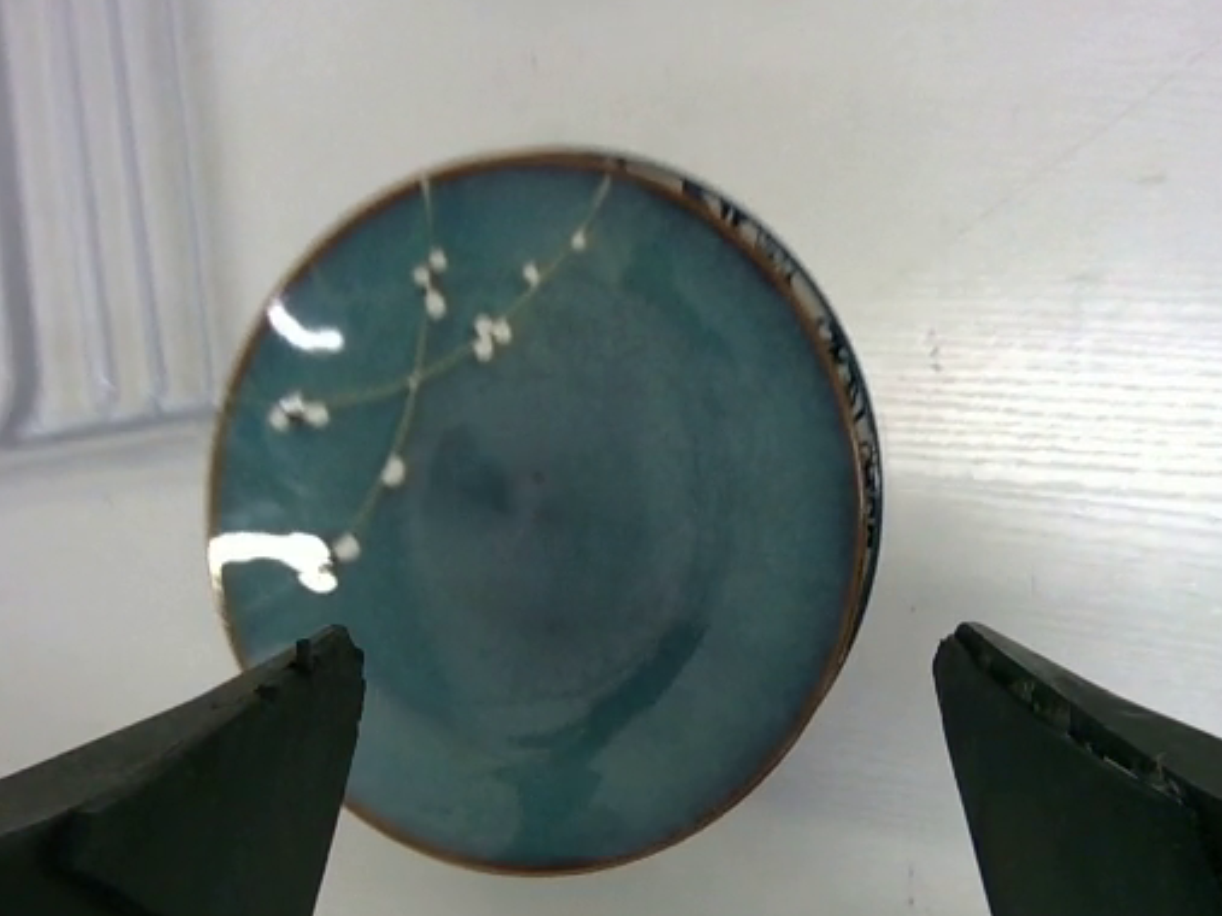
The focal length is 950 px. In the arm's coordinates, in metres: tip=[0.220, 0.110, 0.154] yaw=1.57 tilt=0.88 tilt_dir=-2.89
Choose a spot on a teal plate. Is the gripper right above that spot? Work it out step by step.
Teal plate: pixel (545, 427)
Going straight down, the gripper lands at: (772, 580)
Offset right in the image ≈ -0.073 m
Offset up in the image ≈ 0.045 m
Image right, in the arm's axes = (cos(yaw), sin(yaw)) = (cos(1.57), sin(1.57)) = (0.001, 1.000)
Image up, in the arm's axes = (-sin(yaw), cos(yaw)) = (-1.000, 0.001)
Move = offset right × image right + offset up × image up = -0.073 × (0.001, 1.000) + 0.045 × (-1.000, 0.001) = (-0.045, -0.073) m
Target = tip + move = (0.220, 0.110) + (-0.045, -0.073) = (0.175, 0.037) m
Length of the move = √((-0.045)² + (-0.073)²) = 0.086 m
Lined up (within 0.02 m)? 0.086 ≥ 0.02, so no
